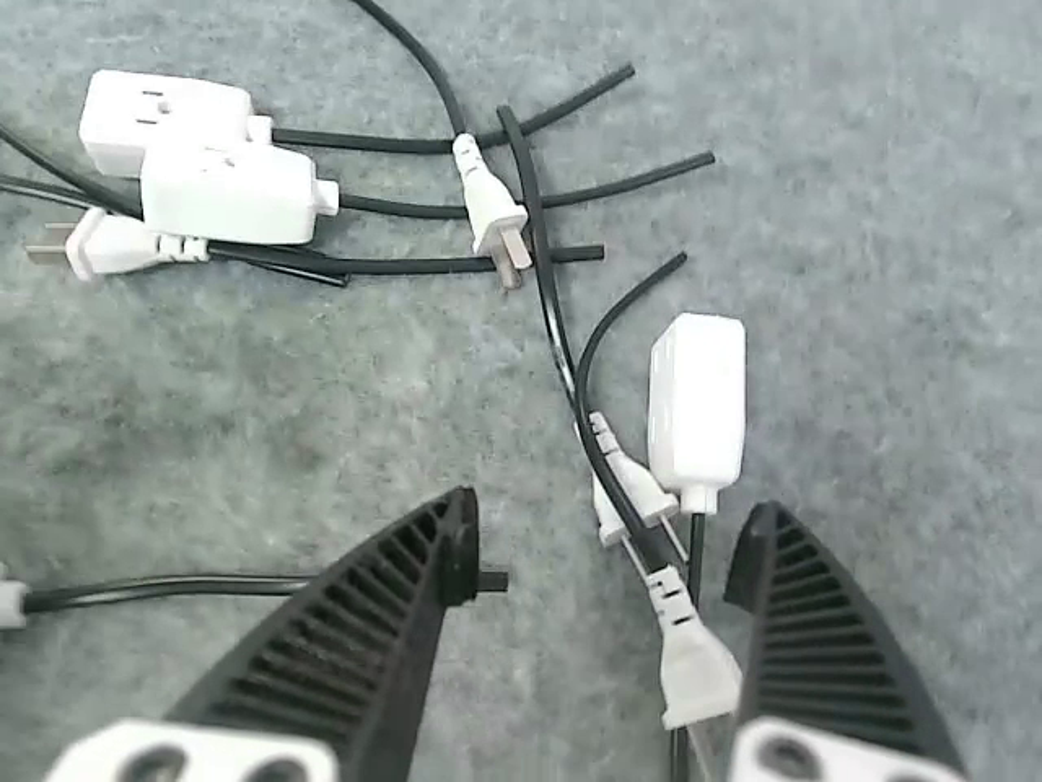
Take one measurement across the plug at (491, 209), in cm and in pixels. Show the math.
True size ≈ 1.8 cm
Edge pixels: (467, 215), (520, 203)
Size in pixels = √((520 − 467)² + (215 − 203)²) = 54 px
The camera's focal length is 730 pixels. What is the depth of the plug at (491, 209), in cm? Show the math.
Distance from the camera = focal length × true size ÷ size in pixels = 730 × 1.8 ÷ 54 = 24.3 cm
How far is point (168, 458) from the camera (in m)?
0.211
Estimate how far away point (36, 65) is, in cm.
26.1
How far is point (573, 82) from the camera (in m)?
0.276
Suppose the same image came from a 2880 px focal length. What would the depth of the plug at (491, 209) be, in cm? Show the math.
Distance from the camera = focal length × true size ÷ size in pixels = 2880 × 1.8 ÷ 54 = 96.0 cm
